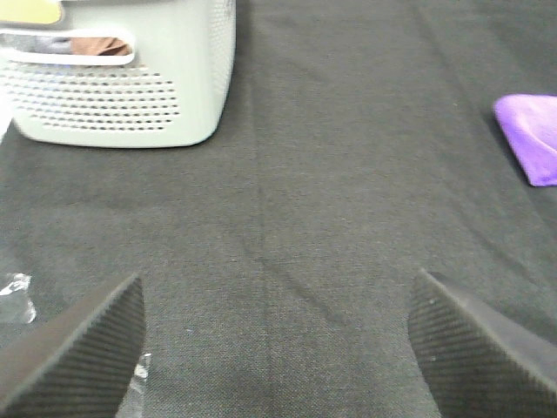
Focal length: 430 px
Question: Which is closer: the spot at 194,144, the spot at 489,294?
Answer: the spot at 489,294

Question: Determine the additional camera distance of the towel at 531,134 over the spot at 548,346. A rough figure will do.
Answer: 44 centimetres

